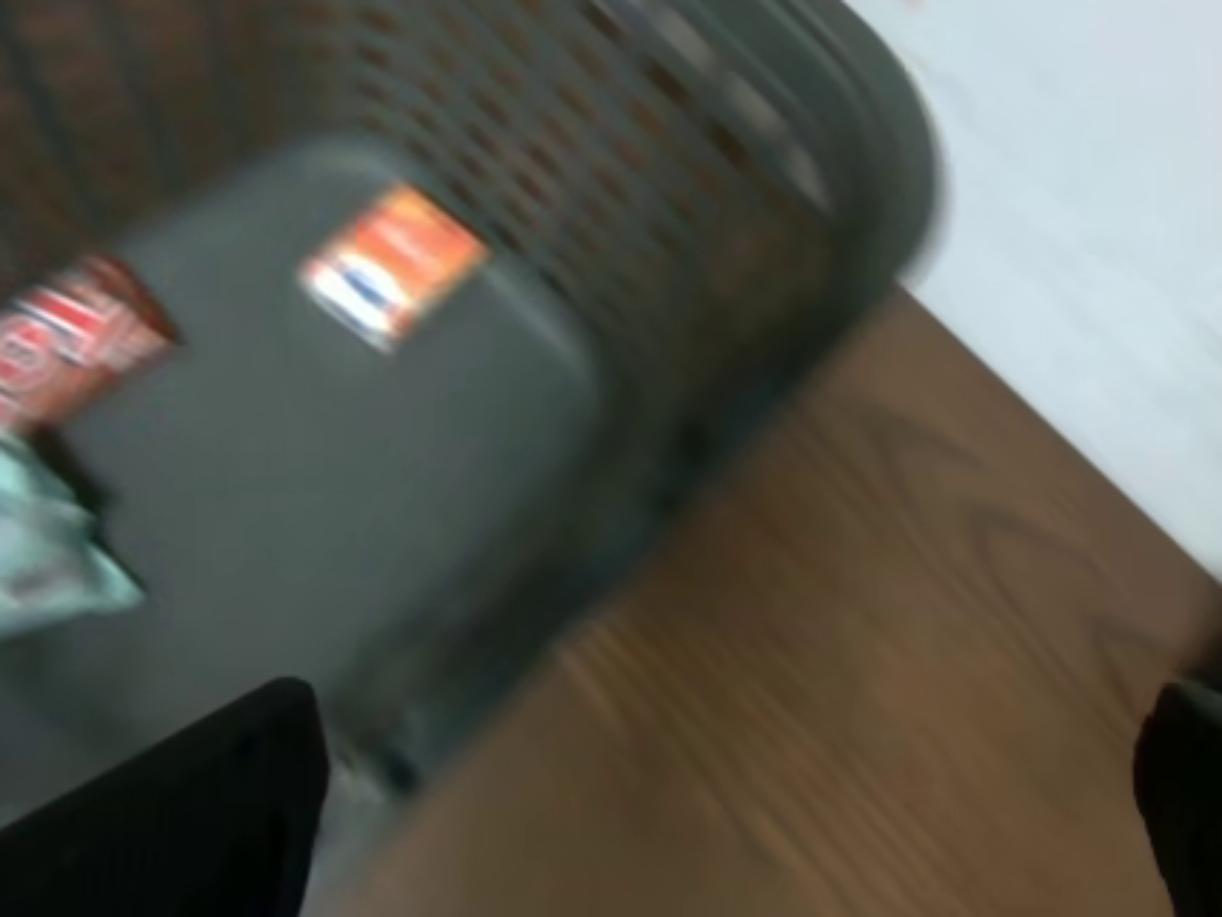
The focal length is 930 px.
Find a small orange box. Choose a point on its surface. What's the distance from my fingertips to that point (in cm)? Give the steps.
Where the fingertips would meet: pixel (721, 733), depth ~ 9.5 cm
Small orange box: pixel (401, 255), depth ~ 47.2 cm
Forward = object depth - fingertip depth = 47.2 - 9.5 = 37.7 cm
Right of the fingertips ~ -16.7 cm
Down from the fingertips ~ -11.0 cm
Total distance = sqrt(forward**2 + right**2 + down**2) = sqrt(37.7**2 + (-16.7)**2 + (-11.0)**2) = 42.7 cm
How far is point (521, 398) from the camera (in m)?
0.492
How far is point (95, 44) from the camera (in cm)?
34.9
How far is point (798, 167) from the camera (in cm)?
33.5
